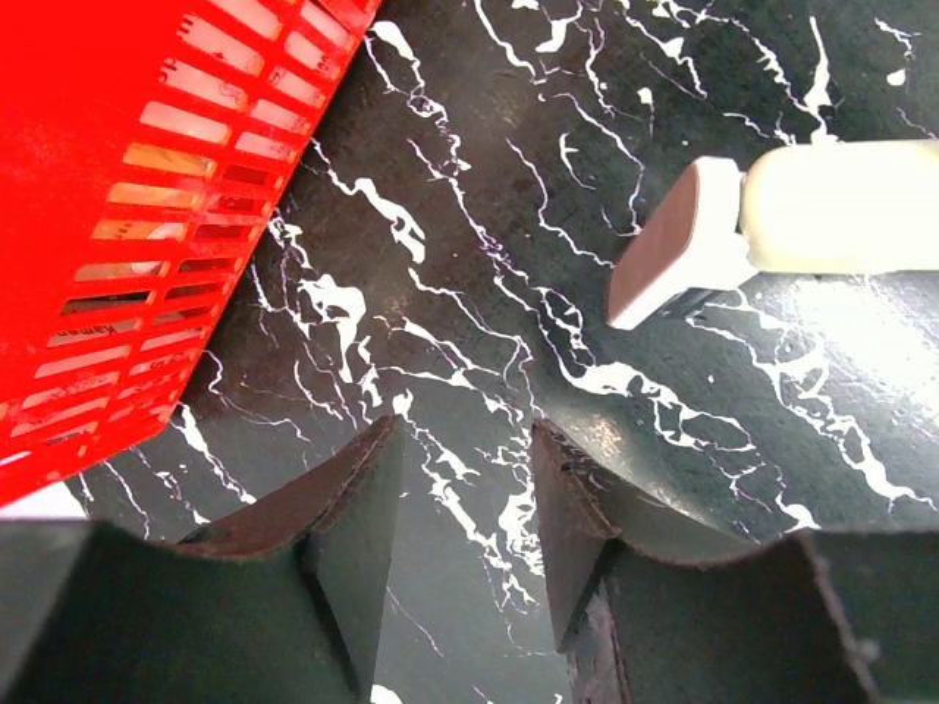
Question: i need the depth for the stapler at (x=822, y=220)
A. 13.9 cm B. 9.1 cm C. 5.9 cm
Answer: A. 13.9 cm

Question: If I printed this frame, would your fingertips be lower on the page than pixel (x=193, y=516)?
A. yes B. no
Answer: B. no

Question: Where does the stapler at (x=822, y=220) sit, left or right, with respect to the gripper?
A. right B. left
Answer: A. right

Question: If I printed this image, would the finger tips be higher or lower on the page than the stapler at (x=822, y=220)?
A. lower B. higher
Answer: A. lower

